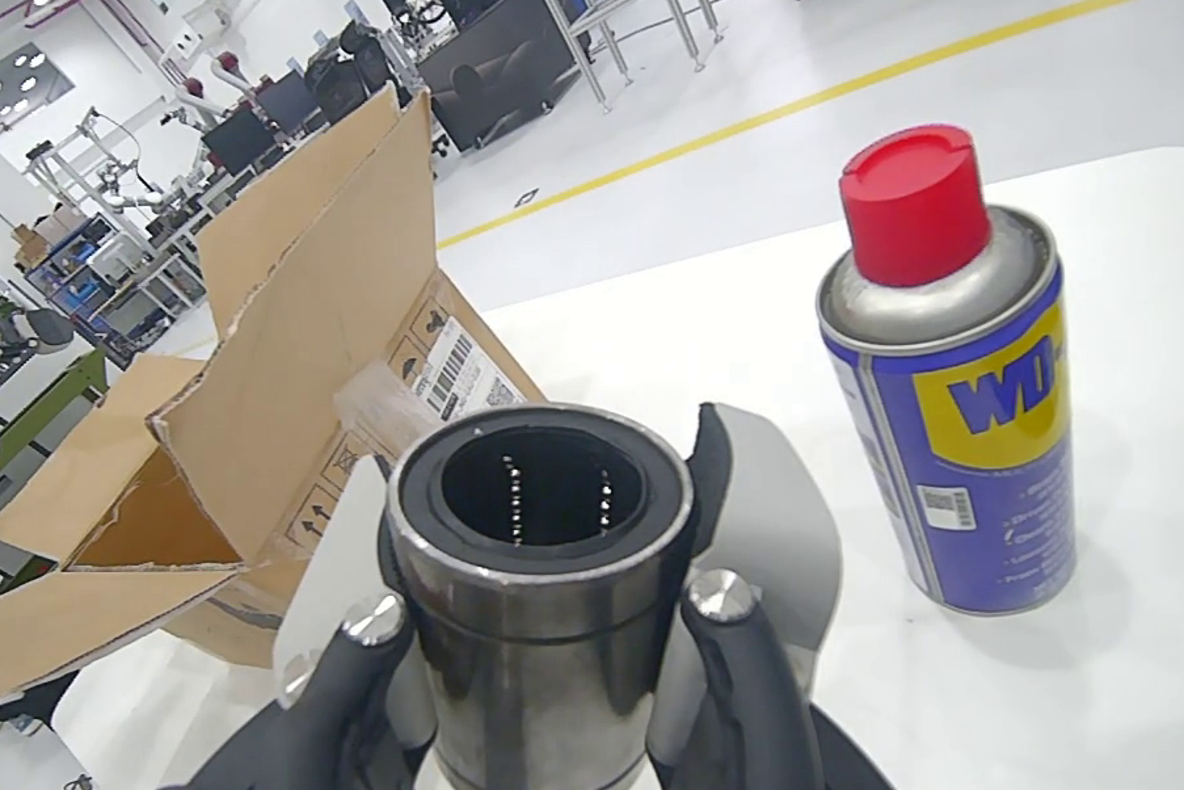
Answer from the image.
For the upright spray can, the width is 6.4 cm.
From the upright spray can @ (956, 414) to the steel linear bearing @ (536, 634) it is 15.2 cm.
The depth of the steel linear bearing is 9.1 cm.
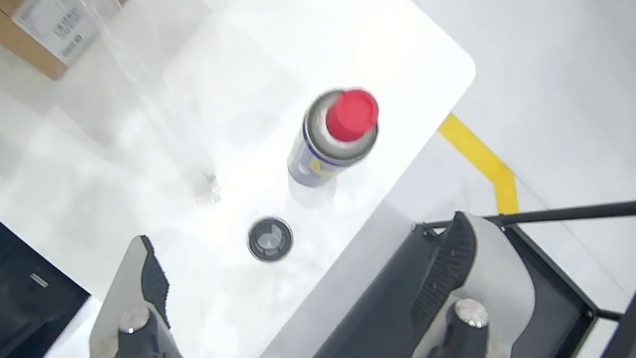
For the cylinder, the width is 5.5 cm.
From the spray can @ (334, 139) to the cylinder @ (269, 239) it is 18.2 cm.
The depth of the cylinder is 37.7 cm.
